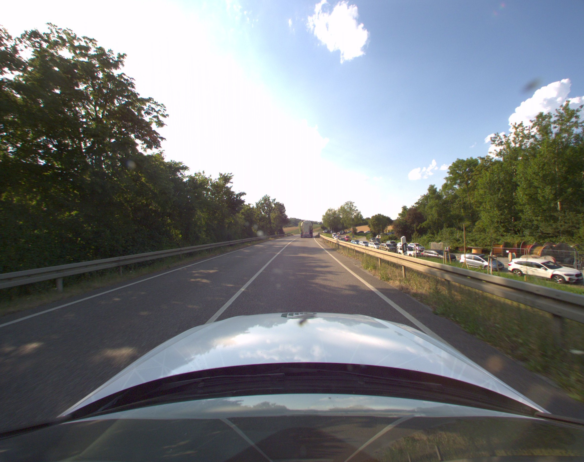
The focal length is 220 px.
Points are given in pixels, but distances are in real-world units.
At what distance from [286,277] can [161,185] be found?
9.54m

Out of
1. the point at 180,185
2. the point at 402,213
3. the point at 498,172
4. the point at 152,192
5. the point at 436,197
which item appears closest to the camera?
the point at 152,192

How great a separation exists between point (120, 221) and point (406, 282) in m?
12.3

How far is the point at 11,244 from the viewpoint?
282 inches

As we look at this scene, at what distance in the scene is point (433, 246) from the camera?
39.6 meters

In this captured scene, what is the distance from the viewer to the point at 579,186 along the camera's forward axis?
27.9 metres

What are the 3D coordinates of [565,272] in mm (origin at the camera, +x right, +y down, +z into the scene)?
(21828, 3444, 17712)

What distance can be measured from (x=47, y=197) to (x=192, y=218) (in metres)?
11.0

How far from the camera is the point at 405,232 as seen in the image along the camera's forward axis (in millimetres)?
52020

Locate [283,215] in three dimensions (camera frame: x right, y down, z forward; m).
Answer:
(-3.96, -4.39, 68.87)

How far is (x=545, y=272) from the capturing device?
736 inches

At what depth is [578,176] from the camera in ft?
95.1

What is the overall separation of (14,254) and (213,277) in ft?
21.0

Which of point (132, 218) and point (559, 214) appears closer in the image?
point (132, 218)

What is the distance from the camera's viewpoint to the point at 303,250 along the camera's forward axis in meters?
18.6

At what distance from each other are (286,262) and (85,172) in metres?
9.66

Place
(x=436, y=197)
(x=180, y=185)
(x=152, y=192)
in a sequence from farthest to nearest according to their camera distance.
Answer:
1. (x=436, y=197)
2. (x=180, y=185)
3. (x=152, y=192)

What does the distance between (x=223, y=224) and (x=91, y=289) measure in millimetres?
19984

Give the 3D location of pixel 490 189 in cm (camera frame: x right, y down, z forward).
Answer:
(3603, -725, 4041)

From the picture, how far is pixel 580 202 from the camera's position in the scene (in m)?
27.5

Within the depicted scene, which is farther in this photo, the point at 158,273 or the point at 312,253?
the point at 312,253

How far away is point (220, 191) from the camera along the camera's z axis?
80.0 ft

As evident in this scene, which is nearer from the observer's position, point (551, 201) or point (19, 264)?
point (19, 264)
